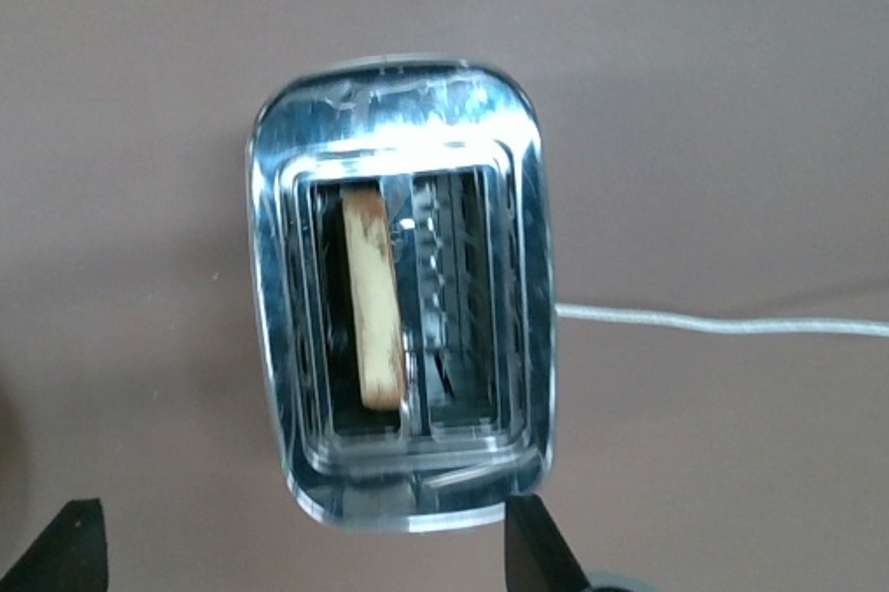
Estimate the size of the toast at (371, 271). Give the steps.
Actual span ≈ 10.8 cm
Opposite edges: (364, 188), (385, 410)
Span in pixels = √((385 − 364)² + (410 − 188)²) = 223 px
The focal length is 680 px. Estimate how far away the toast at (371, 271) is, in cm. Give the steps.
Distance from the camera = focal length × actual span / span in pixels = 680 × 10.8 / 223 = 32.9 cm
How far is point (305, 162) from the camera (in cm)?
33.6
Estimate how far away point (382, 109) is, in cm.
33.1
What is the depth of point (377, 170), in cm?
33.6
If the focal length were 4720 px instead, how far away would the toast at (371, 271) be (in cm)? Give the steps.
Distance from the camera = focal length × actual span / span in pixels = 4720 × 10.8 / 223 = 228.6 cm
